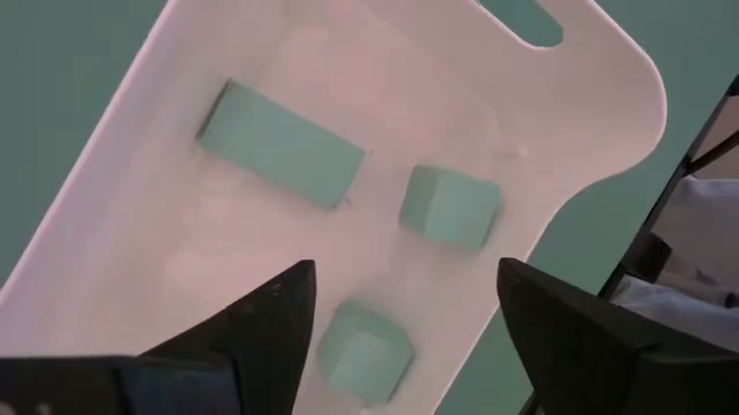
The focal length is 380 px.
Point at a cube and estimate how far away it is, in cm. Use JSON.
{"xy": [450, 205], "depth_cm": 17.1}
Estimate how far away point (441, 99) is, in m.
0.18
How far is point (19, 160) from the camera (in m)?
0.15
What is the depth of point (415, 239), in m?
0.19
